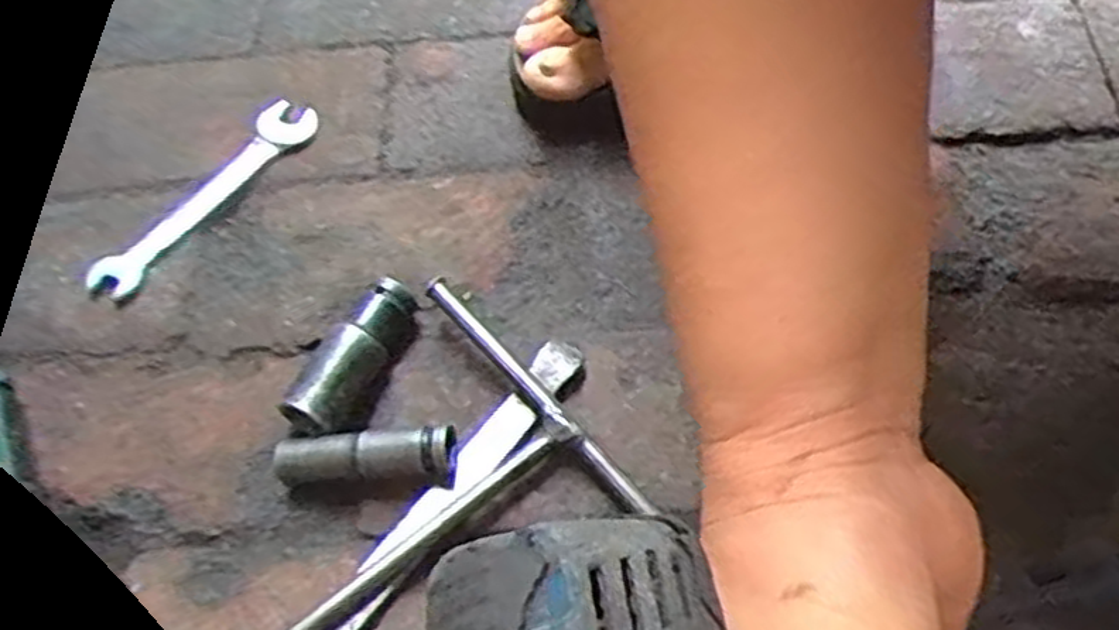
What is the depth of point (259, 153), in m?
0.53
